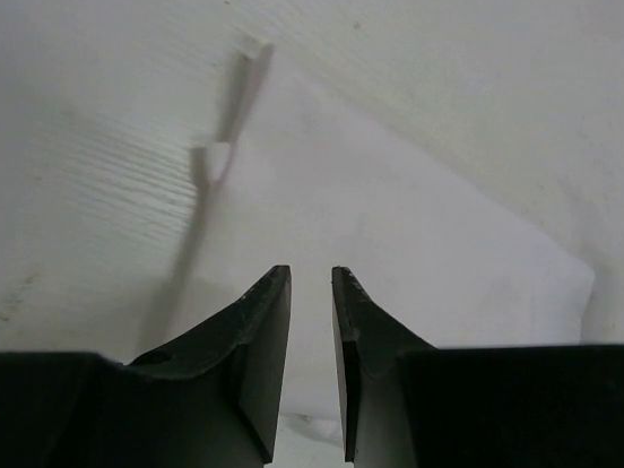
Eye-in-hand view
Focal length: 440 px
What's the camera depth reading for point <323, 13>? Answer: Approximately 22.3 centimeters.
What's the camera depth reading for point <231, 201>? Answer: Approximately 18.9 centimeters.
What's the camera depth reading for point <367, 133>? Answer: Approximately 24.0 centimeters.
